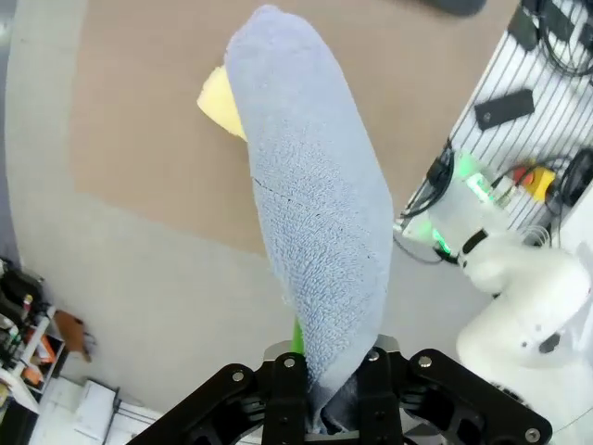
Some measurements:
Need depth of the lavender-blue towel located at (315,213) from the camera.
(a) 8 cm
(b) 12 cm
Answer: b
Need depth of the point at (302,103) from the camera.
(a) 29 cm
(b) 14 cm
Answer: b
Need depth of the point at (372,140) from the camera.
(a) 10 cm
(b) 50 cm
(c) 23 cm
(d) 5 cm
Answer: b
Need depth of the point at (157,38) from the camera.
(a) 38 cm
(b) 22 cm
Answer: a
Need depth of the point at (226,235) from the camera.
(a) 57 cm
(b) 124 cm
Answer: a
